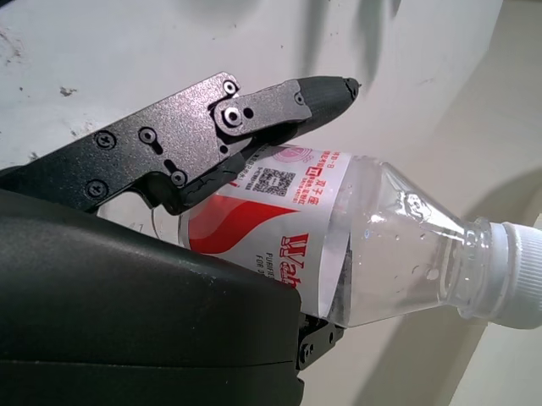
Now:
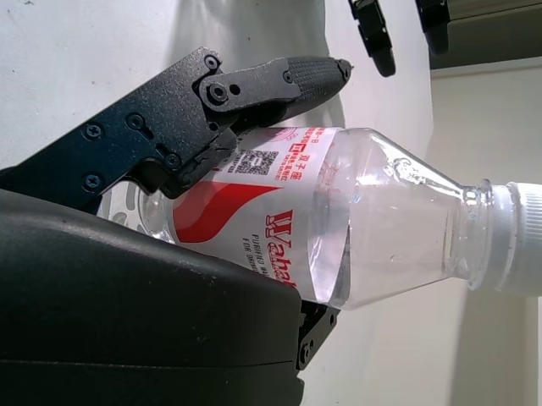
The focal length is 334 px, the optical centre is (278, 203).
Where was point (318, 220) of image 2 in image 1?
moved
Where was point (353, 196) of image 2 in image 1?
moved
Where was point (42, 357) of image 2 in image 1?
on the gripper
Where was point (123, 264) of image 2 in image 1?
on the gripper
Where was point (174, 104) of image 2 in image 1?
moved
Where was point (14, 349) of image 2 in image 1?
on the gripper
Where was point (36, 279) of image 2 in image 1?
on the gripper
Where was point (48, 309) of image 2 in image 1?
on the gripper
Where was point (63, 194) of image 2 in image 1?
on the gripper
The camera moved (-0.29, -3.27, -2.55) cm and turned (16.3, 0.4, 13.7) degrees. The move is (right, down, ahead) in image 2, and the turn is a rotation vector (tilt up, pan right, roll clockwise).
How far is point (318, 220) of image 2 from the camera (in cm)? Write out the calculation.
Match in image 1: it moved, so can't triangulate
Depth by eye ≈ 8.9 cm
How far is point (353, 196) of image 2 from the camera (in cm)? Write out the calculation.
Match in image 1: it moved, so can't triangulate
Depth by eye ≈ 8.9 cm
